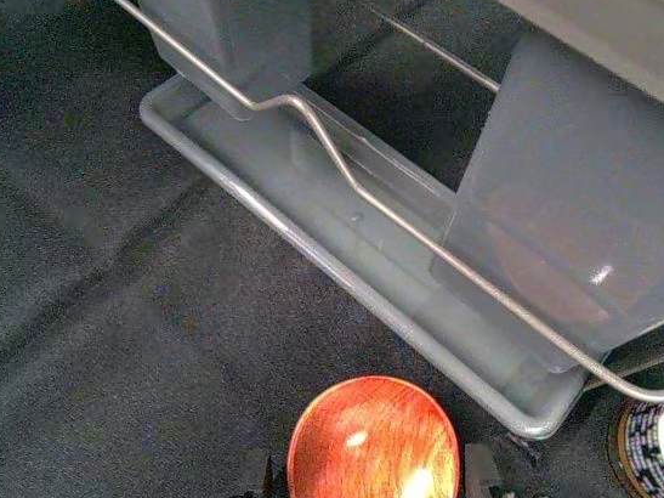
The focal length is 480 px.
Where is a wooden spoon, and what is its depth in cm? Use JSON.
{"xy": [373, 460], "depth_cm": 17.7}
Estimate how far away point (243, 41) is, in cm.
16.2
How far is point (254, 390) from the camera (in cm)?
19.6
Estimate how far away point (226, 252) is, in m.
0.218
